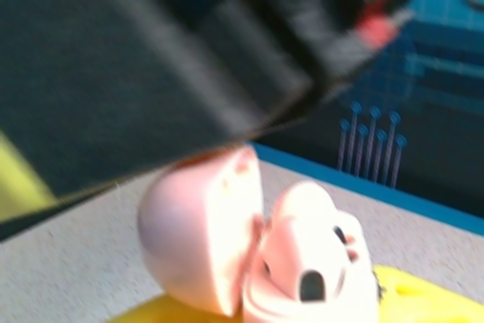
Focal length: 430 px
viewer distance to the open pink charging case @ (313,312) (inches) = 2.3
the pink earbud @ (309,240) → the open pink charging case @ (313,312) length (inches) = 0.4
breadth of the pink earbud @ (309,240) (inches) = 0.5
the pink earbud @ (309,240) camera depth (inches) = 2.4
